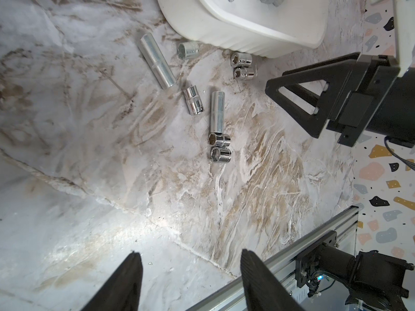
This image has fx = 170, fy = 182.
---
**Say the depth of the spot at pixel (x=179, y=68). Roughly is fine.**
20 cm

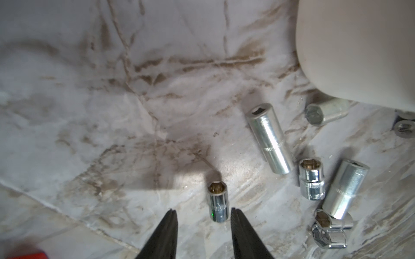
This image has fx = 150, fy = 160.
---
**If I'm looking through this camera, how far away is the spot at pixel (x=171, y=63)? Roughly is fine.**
9 cm

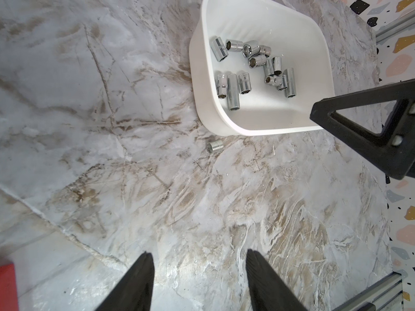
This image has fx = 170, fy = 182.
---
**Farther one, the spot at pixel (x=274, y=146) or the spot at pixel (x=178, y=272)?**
the spot at pixel (x=274, y=146)

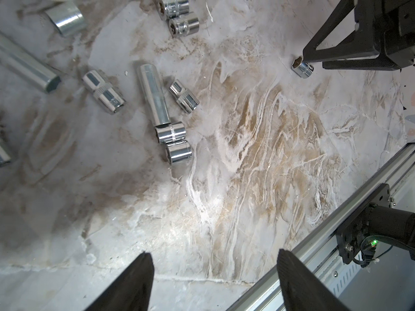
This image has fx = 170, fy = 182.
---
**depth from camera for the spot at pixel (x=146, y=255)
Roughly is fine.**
9 cm

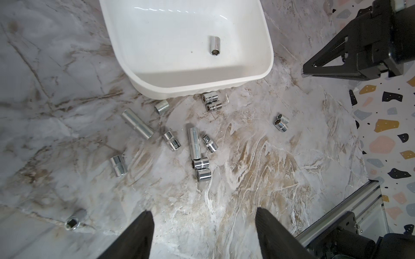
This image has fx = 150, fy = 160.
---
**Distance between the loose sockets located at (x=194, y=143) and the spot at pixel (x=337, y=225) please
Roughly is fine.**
42 cm

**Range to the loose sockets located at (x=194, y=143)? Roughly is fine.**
23 cm

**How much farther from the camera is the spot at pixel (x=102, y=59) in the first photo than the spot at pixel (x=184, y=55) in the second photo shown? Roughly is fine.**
7 cm

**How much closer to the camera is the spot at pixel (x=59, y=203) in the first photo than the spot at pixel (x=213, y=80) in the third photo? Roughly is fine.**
5 cm

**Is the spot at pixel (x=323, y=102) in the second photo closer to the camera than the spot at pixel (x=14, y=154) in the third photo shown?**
yes

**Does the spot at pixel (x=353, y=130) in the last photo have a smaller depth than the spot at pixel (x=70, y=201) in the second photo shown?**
no

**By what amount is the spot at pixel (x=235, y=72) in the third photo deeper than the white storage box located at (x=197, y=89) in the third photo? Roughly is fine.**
6 cm

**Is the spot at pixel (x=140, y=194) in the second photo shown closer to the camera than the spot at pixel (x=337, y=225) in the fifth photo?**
yes

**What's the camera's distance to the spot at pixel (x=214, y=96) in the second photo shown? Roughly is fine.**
9 cm

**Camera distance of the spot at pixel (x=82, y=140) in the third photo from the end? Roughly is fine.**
18 cm

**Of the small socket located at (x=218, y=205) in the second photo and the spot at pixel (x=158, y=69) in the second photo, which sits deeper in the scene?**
the small socket located at (x=218, y=205) in the second photo

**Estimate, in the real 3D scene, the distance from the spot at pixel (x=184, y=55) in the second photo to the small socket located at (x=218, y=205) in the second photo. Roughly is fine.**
10 cm

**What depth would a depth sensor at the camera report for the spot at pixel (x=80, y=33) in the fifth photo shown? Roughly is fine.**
20 cm

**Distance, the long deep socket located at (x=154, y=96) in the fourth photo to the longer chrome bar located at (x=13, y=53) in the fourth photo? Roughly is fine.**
8 cm

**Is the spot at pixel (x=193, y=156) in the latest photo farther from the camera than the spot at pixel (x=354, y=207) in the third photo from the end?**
no

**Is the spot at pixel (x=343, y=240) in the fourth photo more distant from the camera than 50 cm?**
no

